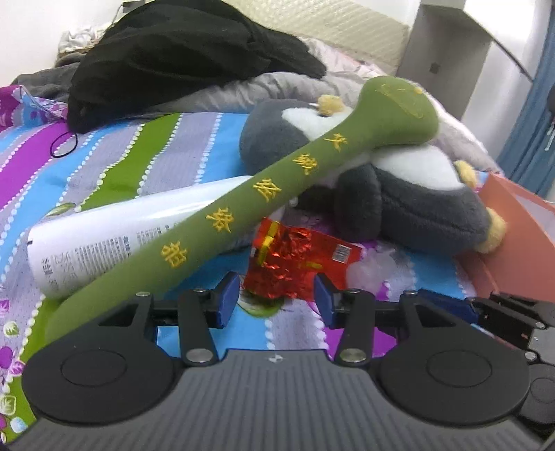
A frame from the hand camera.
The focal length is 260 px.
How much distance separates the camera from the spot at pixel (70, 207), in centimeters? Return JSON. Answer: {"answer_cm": 20.0}
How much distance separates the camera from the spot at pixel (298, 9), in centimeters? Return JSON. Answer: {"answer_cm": 129.3}
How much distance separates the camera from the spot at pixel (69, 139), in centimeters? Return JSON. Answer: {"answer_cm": 29.8}
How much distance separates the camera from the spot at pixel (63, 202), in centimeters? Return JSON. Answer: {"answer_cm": 20.4}
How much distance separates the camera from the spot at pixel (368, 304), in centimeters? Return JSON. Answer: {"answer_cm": 9.2}
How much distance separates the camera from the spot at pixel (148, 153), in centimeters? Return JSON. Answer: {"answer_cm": 29.5}
